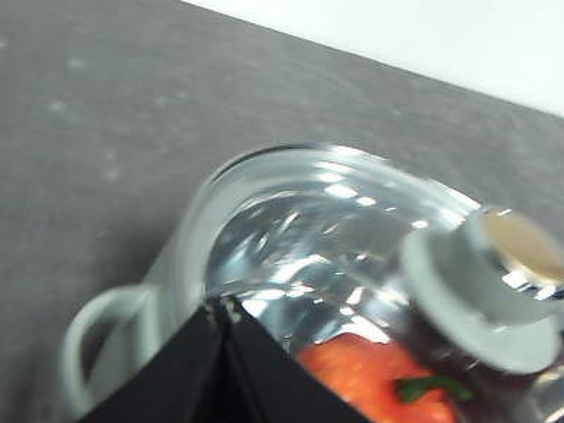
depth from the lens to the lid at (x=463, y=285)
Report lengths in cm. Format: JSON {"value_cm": 25.7}
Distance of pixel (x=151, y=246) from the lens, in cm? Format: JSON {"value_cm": 44.5}
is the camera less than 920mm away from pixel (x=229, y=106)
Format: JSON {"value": true}
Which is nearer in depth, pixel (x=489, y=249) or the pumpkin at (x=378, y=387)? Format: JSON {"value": "pixel (x=489, y=249)"}
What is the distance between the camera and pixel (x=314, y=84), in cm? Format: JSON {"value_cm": 75.6}
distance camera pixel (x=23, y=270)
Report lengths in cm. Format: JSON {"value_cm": 38.2}
